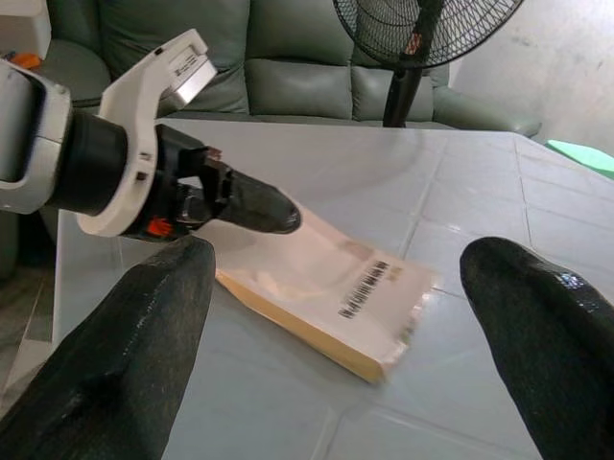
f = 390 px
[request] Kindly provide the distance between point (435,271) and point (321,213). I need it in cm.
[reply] 10.8
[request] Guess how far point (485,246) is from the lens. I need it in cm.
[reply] 9.4
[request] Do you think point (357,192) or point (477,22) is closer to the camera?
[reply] point (357,192)
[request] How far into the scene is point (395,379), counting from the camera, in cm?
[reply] 21.3
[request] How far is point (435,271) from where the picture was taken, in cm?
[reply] 30.8
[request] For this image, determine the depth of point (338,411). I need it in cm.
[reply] 19.0
